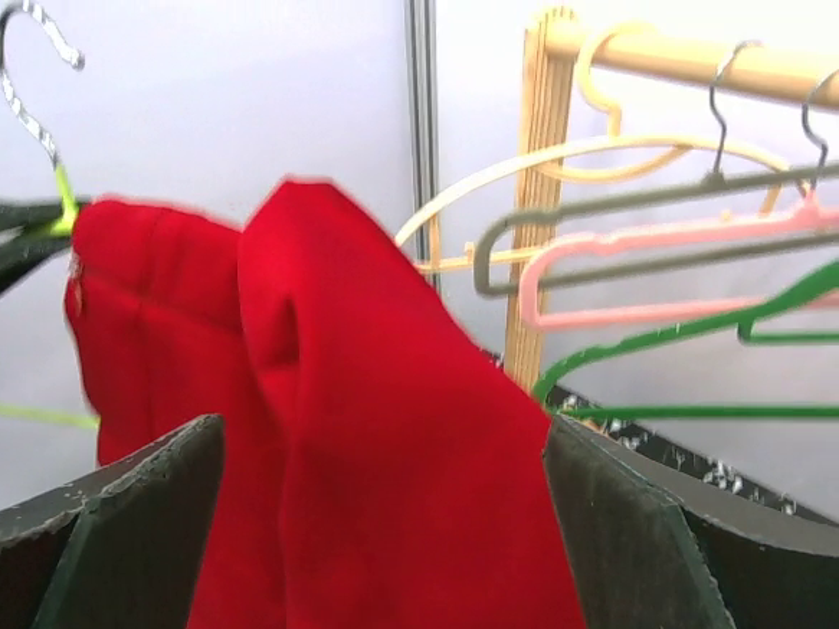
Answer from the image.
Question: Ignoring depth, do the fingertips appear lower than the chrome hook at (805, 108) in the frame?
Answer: yes

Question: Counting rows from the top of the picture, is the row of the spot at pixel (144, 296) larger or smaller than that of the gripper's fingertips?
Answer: smaller

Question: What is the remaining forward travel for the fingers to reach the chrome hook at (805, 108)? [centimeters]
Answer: 22.9 centimeters

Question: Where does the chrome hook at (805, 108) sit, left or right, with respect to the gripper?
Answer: right

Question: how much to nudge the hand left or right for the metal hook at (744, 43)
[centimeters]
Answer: right: 22.7 centimeters

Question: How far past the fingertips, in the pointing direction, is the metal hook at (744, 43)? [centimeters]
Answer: 28.7 centimeters

